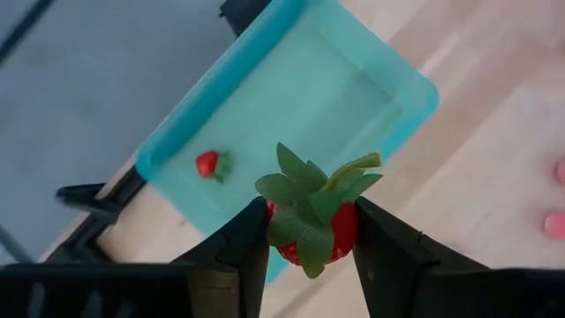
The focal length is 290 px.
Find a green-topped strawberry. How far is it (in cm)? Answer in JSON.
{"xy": [311, 200], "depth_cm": 9.3}
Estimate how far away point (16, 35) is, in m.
1.309
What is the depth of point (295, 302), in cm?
33.2
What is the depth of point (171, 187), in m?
0.324
